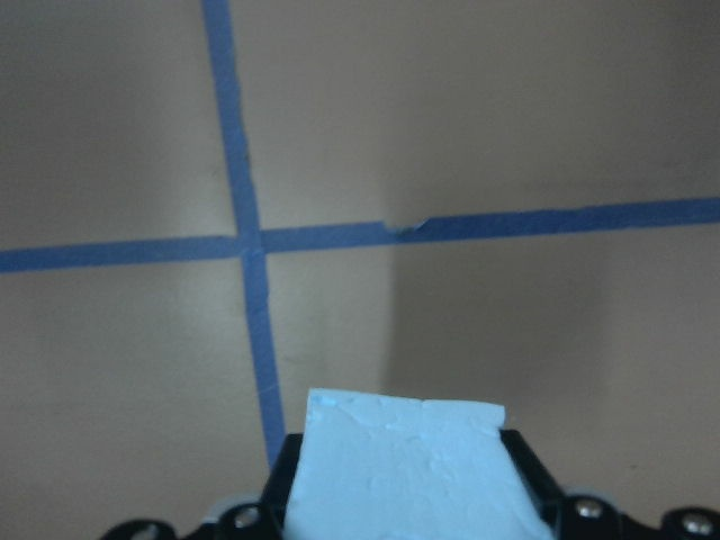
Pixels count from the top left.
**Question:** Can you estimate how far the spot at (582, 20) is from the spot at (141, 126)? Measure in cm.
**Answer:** 16.6 cm

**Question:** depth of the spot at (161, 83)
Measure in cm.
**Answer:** 19.8 cm

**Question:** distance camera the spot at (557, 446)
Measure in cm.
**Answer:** 22.1 cm

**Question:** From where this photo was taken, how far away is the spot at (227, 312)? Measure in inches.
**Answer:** 8.6 in

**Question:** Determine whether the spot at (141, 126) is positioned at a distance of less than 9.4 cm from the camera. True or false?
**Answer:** false

